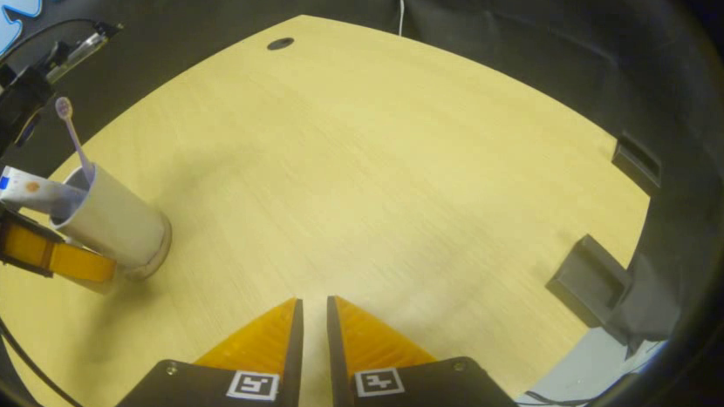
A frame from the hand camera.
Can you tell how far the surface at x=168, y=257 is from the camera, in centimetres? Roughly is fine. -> roughly 24cm
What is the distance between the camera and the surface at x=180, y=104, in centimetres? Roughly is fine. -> roughly 39cm
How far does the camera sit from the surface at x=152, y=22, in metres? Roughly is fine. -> roughly 0.32m
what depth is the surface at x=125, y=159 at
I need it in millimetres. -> roughly 338mm
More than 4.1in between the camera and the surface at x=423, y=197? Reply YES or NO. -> YES
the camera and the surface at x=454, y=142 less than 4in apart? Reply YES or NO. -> NO
